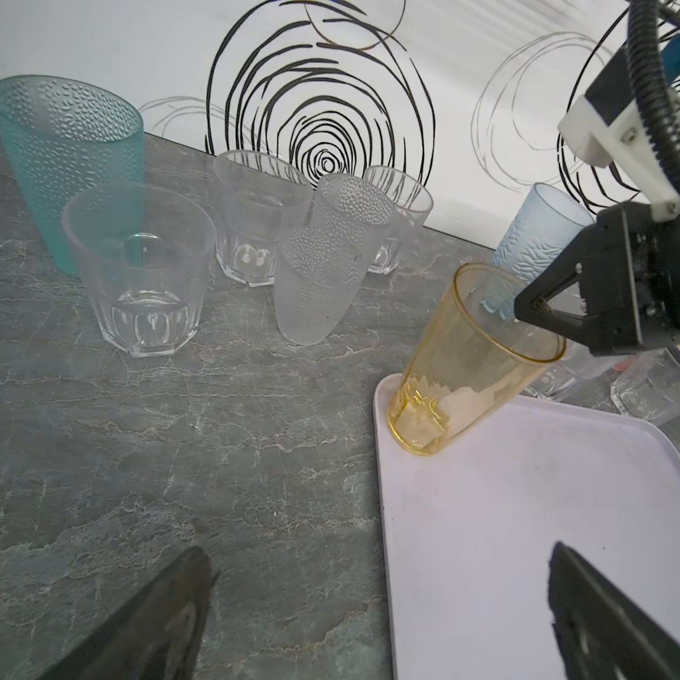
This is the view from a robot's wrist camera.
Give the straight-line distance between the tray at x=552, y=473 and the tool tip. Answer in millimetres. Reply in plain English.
I'd put it at 325 millimetres.
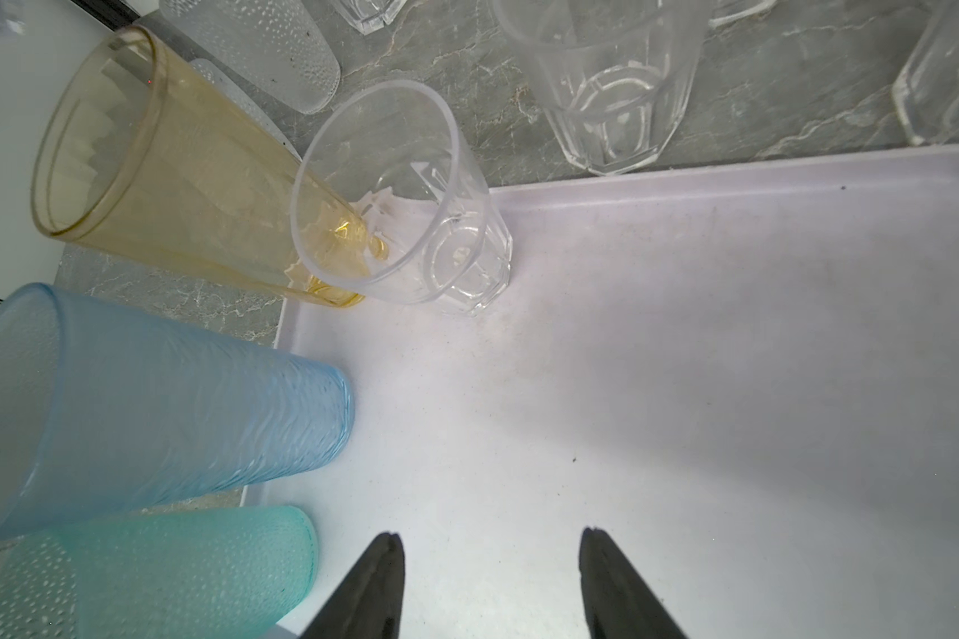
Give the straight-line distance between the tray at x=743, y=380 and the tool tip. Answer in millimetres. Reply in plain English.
I'd put it at 138 millimetres.
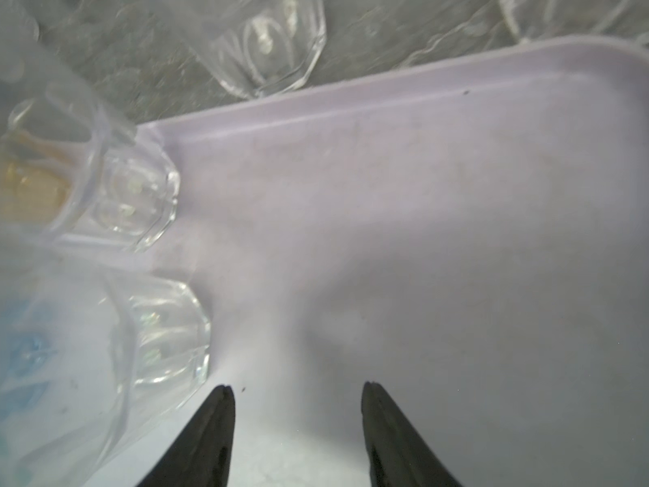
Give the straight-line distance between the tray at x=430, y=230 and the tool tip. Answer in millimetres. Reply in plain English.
I'd put it at 84 millimetres.
